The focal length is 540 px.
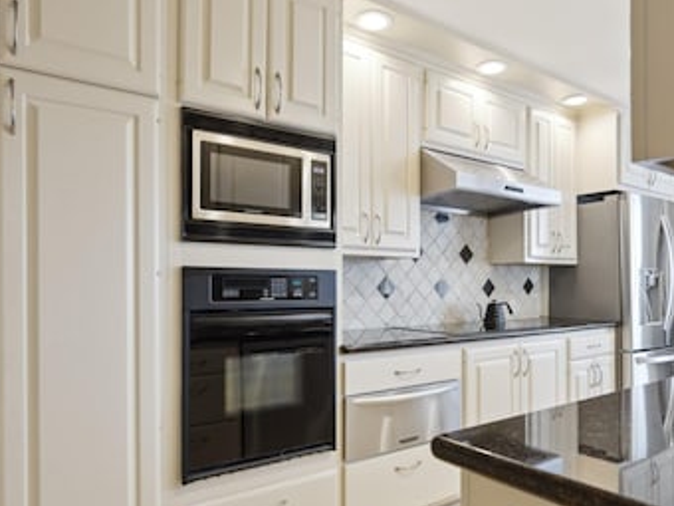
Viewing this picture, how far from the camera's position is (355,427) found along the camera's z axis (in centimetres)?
214

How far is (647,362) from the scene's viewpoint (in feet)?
10.7

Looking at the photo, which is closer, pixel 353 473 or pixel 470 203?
pixel 353 473

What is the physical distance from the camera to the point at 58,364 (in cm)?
160

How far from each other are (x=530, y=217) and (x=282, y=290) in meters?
1.88

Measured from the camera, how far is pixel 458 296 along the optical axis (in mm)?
3235

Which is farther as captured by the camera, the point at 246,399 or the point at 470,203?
the point at 470,203

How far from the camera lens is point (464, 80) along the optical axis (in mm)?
2984

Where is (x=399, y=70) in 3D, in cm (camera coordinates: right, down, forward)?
(33, -89, 274)

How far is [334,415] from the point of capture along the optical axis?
208cm

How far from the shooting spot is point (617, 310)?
3.25 metres

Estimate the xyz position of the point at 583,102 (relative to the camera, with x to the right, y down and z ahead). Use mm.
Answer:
(1599, -959, 3396)

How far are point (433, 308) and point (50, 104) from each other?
2136mm

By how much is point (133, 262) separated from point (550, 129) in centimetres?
271

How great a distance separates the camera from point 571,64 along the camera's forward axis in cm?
298

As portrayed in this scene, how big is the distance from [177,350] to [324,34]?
1325mm

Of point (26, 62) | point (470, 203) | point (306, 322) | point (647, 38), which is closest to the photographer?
point (647, 38)

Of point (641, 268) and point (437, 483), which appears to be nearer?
point (437, 483)

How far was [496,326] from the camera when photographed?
2.93 metres

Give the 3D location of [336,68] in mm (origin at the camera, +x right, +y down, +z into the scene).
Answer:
(13, -724, 2230)

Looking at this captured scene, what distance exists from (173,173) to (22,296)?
57 centimetres

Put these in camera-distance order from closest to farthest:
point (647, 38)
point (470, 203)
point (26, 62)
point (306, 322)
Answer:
point (647, 38) → point (26, 62) → point (306, 322) → point (470, 203)

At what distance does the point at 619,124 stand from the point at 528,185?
1.06 metres
